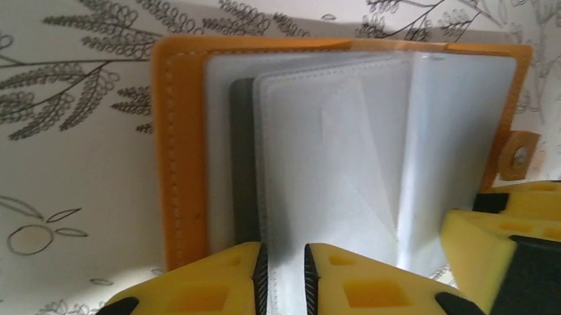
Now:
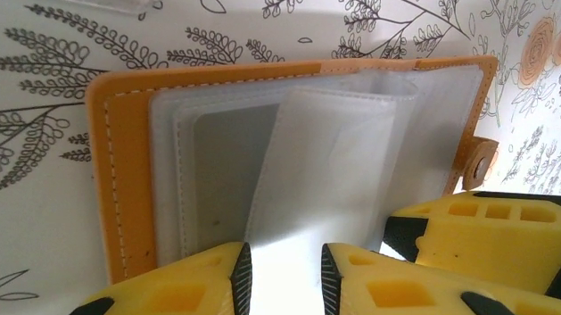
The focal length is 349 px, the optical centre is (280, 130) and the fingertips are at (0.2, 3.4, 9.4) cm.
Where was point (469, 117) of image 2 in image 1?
[505, 108]
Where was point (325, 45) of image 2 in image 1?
[349, 23]
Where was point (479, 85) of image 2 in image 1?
[513, 74]
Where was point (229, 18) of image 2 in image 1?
out of view
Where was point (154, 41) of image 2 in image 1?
[192, 9]
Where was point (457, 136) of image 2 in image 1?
[494, 127]
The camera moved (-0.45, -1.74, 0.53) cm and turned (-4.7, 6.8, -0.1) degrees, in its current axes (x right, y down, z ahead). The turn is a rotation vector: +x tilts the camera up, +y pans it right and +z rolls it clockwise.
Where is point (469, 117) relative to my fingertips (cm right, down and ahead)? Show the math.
Match in image 1: (505, 108)
Lens distortion: small
With the camera's turn undone = (505, 108) rotated by (4.7, -6.8, 0.1) degrees = (452, 82)
Disparity in y = 82 - 117 = -35 px
Pixels from centre = 82 - 130 = -48 px
Depth = (focal length * move down - pixels from centre * move ahead) / disparity = (349 * (-1.74) - (-48) * 0.53) / (-35) = (-607.26 - (-25.44)) / (-35) = -581.82 / (-35) = 16.6 cm
Right of the camera = (x - centre x) * depth / focal length = (469 - 280) * 16.6 / 349 = 9.0 cm
Down from the camera = (y - centre y) * depth / focal length = (117 - 130) * 16.6 / 349 = -0.6 cm
Offset = (right, down, depth) - fingertips = (9.0, -0.6, 16.6) - (0.2, 3.4, 9.4) = (8.8, -4.0, 7.2) cm
Between the fingers? no
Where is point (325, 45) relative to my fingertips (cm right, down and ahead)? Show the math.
Match in image 1: (349, 23)
Lens distortion: small
With the camera's turn undone = (349, 23) rotated by (4.7, -6.8, 0.1) degrees = (308, -7)
Disparity in y = -7 - 45 = -52 px
Pixels from centre = -7 - 130 = -137 px
Depth = (focal length * move down - pixels from centre * move ahead) / disparity = (349 * (-1.74) - (-137) * 0.53) / (-52) = (-607.26 - (-72.61)) / (-52) = -534.65 / (-52) = 10.3 cm
Right of the camera = (x - centre x) * depth / focal length = (325 - 280) * 10.3 / 349 = 1.3 cm
Down from the camera = (y - centre y) * depth / focal length = (45 - 130) * 10.3 / 349 = -2.5 cm
Offset = (right, down, depth) - fingertips = (1.3, -2.5, 10.3) - (0.2, 3.4, 9.4) = (1.1, -5.9, 0.9) cm
Between the fingers? no
